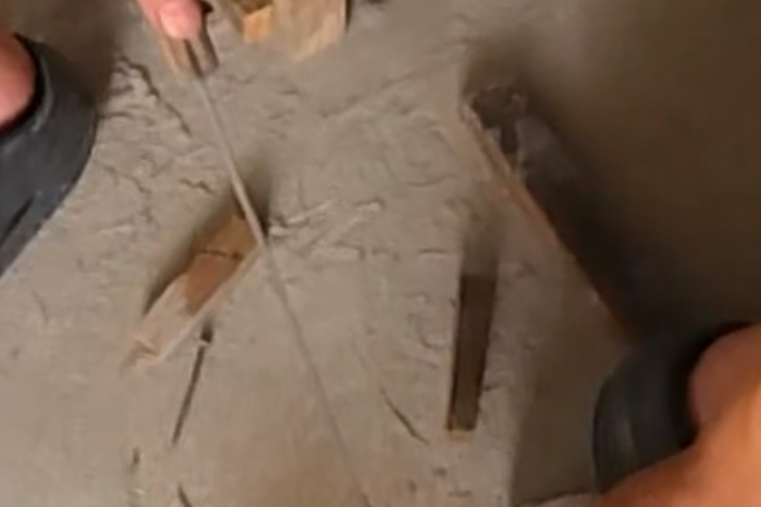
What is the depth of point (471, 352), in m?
0.581
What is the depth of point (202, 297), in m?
0.605
